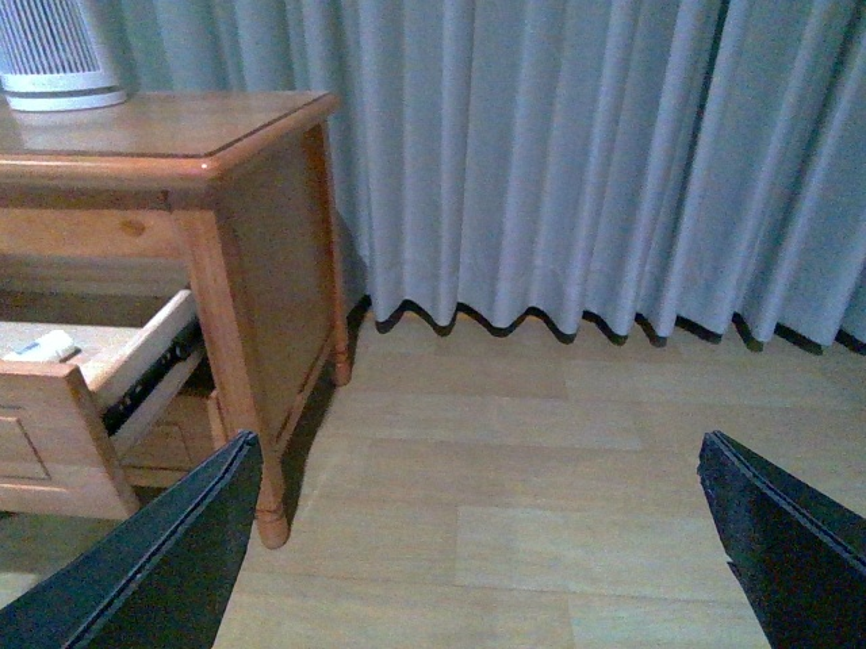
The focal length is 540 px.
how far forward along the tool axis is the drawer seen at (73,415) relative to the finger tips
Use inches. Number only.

8

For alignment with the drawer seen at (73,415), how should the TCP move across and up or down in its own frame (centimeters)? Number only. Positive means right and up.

(-24, -15)

